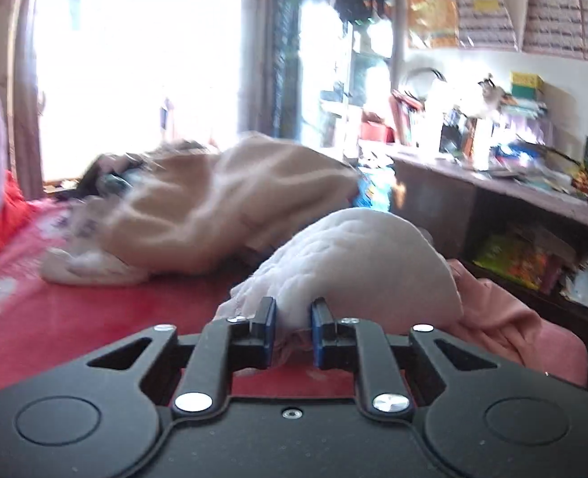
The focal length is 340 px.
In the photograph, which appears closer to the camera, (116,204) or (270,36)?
(116,204)

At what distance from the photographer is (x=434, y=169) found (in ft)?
3.684

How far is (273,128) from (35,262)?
1989 mm

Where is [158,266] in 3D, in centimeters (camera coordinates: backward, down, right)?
(-48.0, 4.3, -20.6)

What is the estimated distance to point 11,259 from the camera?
52.7cm

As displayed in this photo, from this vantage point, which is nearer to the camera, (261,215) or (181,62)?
(261,215)

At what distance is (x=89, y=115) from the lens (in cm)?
265.9

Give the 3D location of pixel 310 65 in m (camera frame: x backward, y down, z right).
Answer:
(-1.974, -1.135, 0.110)

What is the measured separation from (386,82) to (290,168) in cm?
164.7

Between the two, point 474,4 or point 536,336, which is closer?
point 536,336

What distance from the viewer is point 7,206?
0.633 meters

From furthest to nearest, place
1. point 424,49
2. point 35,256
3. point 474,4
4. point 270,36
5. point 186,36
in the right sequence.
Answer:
point 186,36 → point 270,36 → point 424,49 → point 474,4 → point 35,256

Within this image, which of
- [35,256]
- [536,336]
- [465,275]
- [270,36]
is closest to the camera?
[536,336]

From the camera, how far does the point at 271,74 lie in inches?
85.64

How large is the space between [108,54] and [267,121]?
6.235 ft

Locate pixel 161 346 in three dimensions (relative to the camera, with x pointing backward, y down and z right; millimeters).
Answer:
(-81, 29, -35)

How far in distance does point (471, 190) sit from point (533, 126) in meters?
0.572

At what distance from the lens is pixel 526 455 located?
0.038 m

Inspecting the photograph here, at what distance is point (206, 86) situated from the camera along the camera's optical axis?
326.9 centimetres

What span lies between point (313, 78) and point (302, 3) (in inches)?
22.39

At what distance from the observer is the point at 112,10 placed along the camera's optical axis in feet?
7.640

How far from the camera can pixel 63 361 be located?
0.317 meters

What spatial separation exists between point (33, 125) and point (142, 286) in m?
1.919
